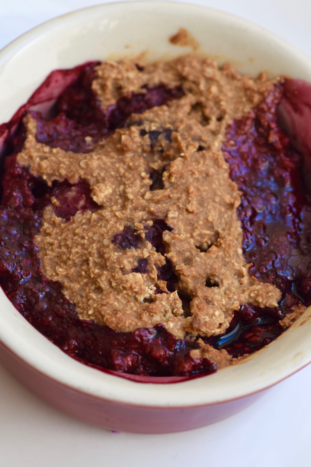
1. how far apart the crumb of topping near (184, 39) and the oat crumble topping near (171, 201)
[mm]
Approx. 75 mm
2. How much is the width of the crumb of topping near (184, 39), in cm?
Approx. 0.6 cm
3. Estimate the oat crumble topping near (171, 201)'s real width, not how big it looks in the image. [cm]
Approx. 8.7 cm
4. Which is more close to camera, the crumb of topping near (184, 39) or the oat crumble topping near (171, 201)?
The oat crumble topping
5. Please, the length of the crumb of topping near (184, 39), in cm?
Approx. 1.1 cm
